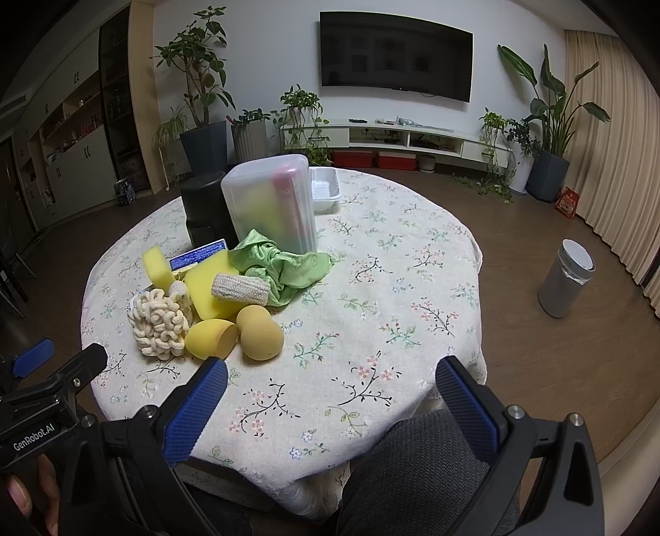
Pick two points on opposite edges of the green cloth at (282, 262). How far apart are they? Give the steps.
True span ≈ 8.5 cm
Endpoints: (252, 229), (305, 288)
Apparent span = √((305 − 252)² + (288 − 229)²) = 79 px
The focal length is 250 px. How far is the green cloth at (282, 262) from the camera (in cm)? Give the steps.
Depth = focal length × true span ÷ apparent span = 250 × 8.5 ÷ 79 = 26.9 cm
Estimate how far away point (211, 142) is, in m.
1.617
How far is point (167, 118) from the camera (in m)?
1.688
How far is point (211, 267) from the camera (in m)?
0.251
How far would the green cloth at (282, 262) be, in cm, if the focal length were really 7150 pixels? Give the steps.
Depth = focal length × true span ÷ apparent span = 7150 × 8.5 ÷ 79 = 769.3 cm
